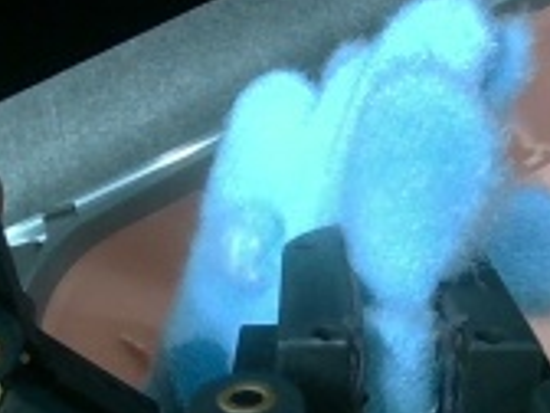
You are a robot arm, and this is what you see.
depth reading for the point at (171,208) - 239 millimetres
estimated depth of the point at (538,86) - 249 millimetres
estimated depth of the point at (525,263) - 101 millimetres
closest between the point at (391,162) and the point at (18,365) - The point at (391,162)
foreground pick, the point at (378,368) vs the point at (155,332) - The point at (378,368)
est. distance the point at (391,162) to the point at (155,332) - 197 millimetres
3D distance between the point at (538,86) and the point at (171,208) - 134 millimetres
